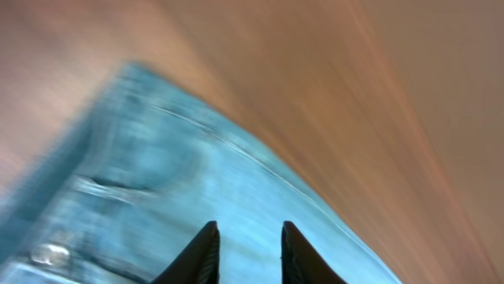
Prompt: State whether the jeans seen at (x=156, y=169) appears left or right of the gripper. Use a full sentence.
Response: For alignment with the jeans, the direction of travel is left.

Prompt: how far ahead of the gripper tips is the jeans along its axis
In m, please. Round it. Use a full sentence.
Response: The fingertips would come level with the jeans after a forward move of 0.16 meters.

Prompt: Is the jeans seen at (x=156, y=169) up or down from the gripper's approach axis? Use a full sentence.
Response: To aim directly at the jeans seen at (x=156, y=169), the end effector must shift, in its own frame, down.

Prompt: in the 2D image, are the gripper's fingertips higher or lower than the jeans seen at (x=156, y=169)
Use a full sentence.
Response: The gripper's fingertips are lower in the 2D image.

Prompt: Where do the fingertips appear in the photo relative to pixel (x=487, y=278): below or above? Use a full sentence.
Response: In the photo, the fingertips are above pixel (x=487, y=278).

